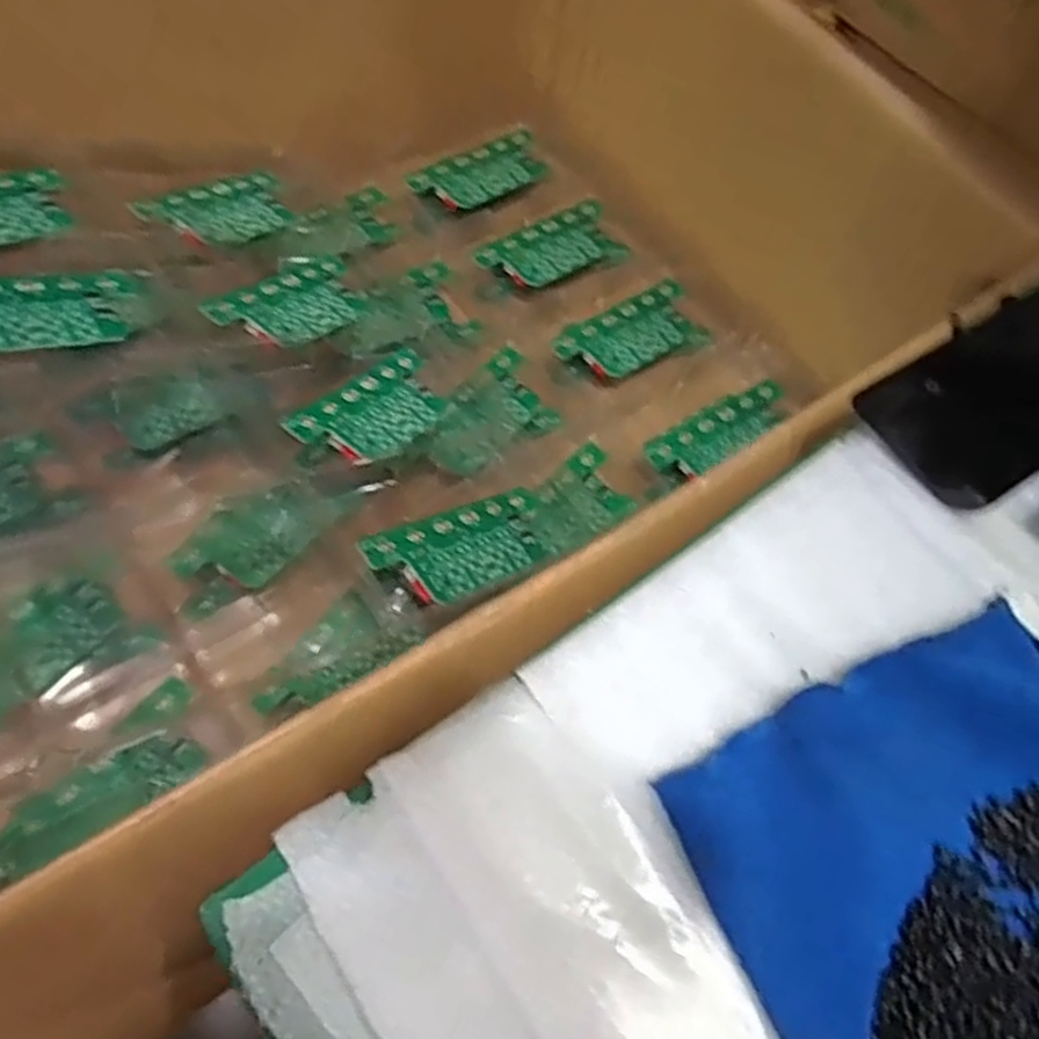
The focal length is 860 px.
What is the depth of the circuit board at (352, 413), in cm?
54.4
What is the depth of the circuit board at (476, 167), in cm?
73.9
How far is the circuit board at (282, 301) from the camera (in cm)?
57.1
